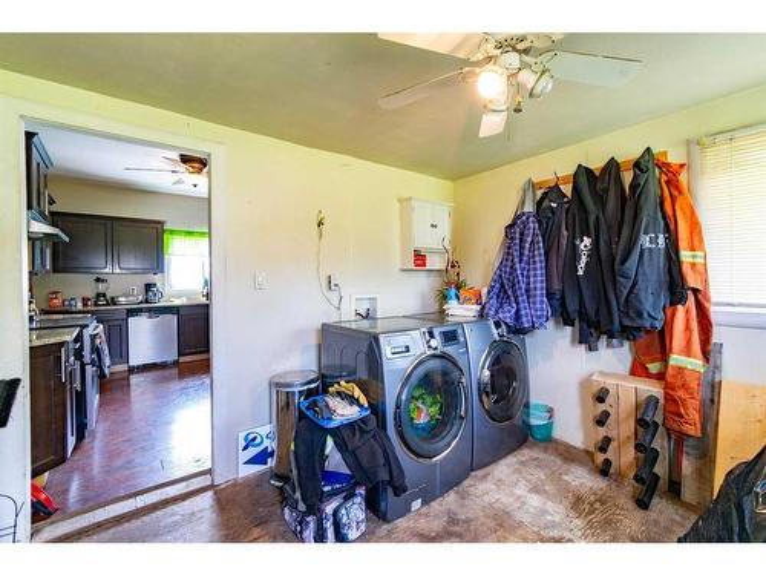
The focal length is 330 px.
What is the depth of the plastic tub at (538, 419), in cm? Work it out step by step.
Edge pixels: (539, 402), (539, 442)
Actual span ~ 29.6 cm
Apparent span = 442 - 402 = 40 px
Depth = focal length * actual span / apparent span = 330 * 29.6 / 40 = 244.2 cm
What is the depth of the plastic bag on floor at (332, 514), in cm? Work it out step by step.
Edge pixels: (284, 521), (367, 512)
Actual span ~ 38.3 cm
Apparent span = sqrt((367 - 284)**2 + (521 - 512)**2) = 83 px
Depth = focal length * actual span / apparent span = 330 * 38.3 / 83 = 152.3 cm
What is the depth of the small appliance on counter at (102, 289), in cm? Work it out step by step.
Edge pixels: (100, 276), (101, 306)
Actual span ~ 39.2 cm
Apparent span = sqrt((101 - 100)**2 + (306 - 276)**2) = 30 px
Depth = focal length * actual span / apparent span = 330 * 39.2 / 30 = 431.2 cm
